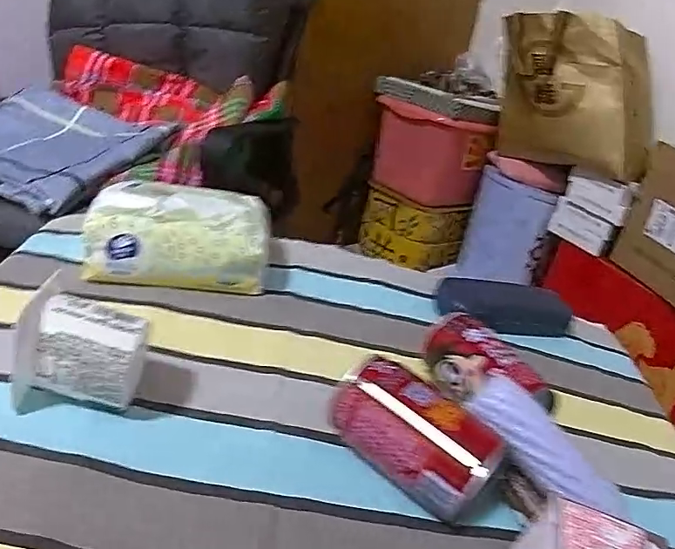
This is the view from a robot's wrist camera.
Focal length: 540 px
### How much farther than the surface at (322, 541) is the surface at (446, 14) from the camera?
By about 0.945 metres.

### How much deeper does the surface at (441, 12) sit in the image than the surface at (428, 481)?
Around 0.915 metres, I think.

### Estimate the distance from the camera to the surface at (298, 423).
It's roughly 0.280 metres from the lens.

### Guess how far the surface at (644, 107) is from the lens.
Looks like 0.882 metres.

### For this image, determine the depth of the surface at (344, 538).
I'd say 0.216 metres.

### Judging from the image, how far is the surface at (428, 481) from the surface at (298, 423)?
It's about 0.083 metres.

